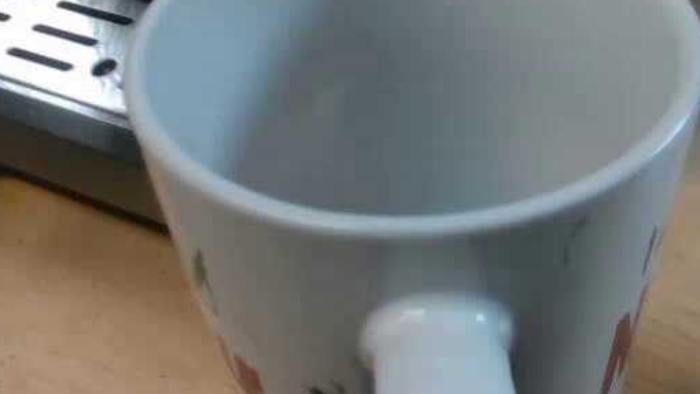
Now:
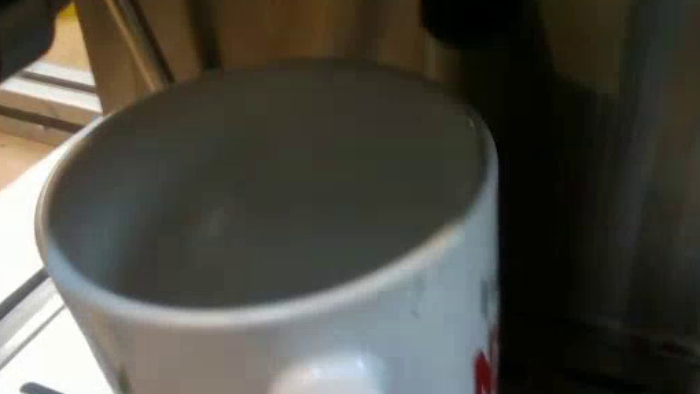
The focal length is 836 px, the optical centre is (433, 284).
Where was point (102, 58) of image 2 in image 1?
out of view
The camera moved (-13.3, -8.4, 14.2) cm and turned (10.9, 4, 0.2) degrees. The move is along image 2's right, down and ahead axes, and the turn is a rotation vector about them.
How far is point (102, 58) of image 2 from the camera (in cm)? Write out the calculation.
In image 1: out of view, so can't triangulate
Estimated depth: about 27.5 cm
